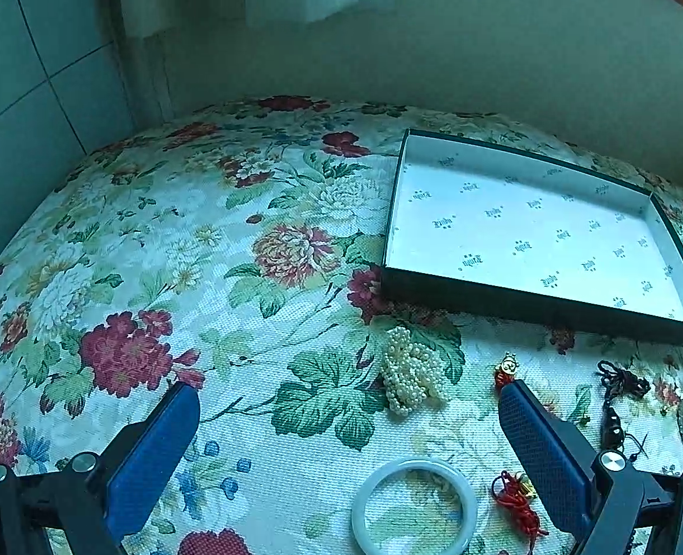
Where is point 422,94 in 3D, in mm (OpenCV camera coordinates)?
(135, -310, 547)

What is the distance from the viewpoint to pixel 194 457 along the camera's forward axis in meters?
0.183

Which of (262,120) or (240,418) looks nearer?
(240,418)

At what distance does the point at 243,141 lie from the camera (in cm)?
42.7

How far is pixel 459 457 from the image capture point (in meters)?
0.185

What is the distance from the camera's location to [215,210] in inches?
12.90

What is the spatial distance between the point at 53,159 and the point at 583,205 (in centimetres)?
75.5

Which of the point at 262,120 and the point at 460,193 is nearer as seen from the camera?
the point at 460,193

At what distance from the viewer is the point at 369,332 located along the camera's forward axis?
0.242 meters

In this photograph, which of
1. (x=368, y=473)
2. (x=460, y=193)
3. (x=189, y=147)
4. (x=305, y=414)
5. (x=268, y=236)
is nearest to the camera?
(x=368, y=473)

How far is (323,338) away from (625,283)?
11.26 inches

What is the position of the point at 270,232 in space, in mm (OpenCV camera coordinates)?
(-60, -39, 305)

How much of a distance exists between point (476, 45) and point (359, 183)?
35.7 centimetres

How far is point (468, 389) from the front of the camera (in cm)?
21.3

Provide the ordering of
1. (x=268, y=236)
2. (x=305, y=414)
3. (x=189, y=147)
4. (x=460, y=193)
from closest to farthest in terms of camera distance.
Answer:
(x=305, y=414) → (x=268, y=236) → (x=460, y=193) → (x=189, y=147)

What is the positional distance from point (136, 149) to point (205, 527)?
0.464m

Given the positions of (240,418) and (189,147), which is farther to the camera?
(189,147)

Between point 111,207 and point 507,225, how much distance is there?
1.351ft

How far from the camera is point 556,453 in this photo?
70 millimetres

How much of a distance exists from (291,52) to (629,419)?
0.662 metres

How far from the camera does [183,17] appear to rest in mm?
424

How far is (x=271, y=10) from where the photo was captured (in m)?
0.324

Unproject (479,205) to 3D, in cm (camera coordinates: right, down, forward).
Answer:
(13.4, -7.0, 33.0)
